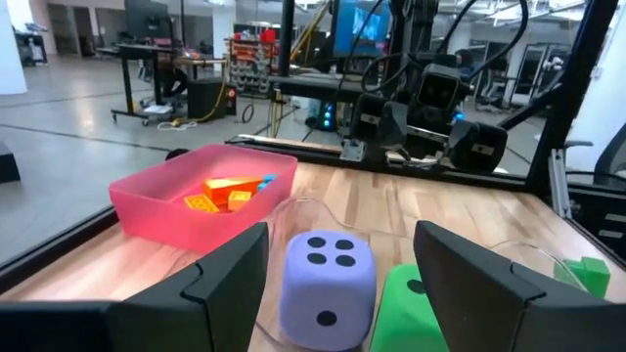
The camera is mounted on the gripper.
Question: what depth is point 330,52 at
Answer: Approximately 1053 mm.

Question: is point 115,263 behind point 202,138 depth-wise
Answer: no

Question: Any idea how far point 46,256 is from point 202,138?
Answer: Close to 3626 mm.

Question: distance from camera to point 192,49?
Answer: 4631 mm or so.

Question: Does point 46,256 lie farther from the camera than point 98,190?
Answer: no

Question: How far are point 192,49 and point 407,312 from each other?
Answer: Straight line: 5195 mm.

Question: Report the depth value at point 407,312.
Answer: Depth: 224 mm.

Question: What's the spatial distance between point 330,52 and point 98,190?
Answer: Around 2185 mm.

